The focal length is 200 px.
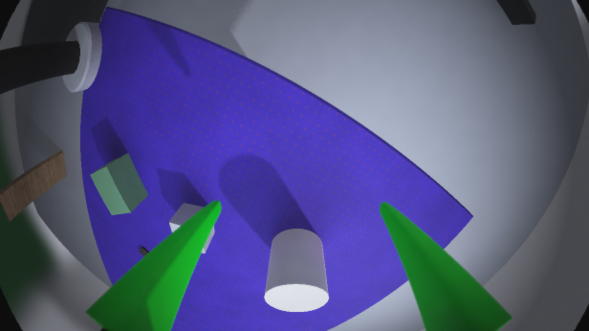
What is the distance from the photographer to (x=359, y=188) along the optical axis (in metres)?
0.191

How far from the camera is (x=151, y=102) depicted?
0.157 metres

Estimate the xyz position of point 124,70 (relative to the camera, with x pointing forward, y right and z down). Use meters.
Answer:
(0.141, -0.179, -0.099)

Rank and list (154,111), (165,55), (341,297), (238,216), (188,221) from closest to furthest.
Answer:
(188,221), (165,55), (154,111), (238,216), (341,297)

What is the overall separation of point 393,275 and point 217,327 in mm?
453

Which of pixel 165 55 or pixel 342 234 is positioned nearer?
pixel 165 55

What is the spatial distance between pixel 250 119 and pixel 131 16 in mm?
180

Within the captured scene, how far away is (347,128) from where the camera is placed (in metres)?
0.167

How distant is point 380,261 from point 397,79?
0.955 meters

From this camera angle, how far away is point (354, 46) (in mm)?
824

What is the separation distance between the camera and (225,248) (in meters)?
0.232

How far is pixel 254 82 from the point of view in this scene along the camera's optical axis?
152 millimetres

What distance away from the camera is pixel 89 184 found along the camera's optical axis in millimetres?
203

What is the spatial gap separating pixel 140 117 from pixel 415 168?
0.958ft

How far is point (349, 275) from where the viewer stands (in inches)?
9.91

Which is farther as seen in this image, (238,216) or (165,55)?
(238,216)

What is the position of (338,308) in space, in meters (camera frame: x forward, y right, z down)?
(0.300, 0.081, 0.265)
